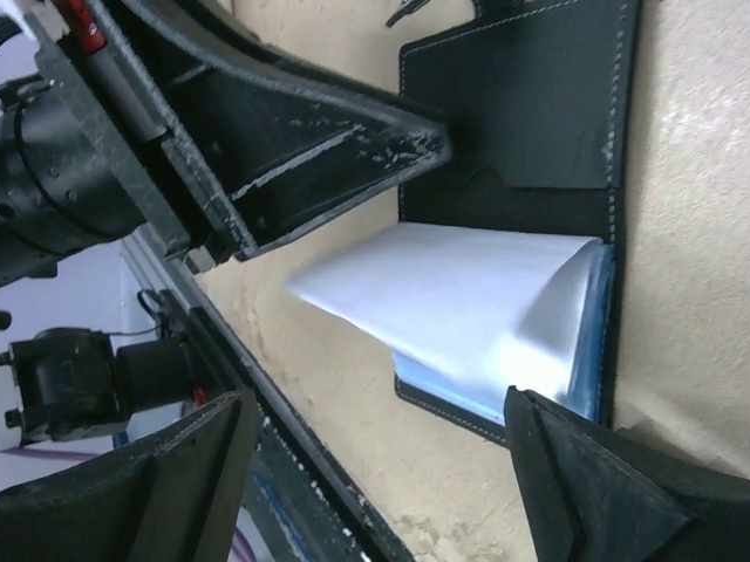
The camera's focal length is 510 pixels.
Tool tip moves 5 cm along its heading. Still short of the black card holder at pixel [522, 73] afterwards?
Options: Yes | No
Answer: Yes
Is the black card holder on the gripper's right or left side?
Options: right | left
Answer: right
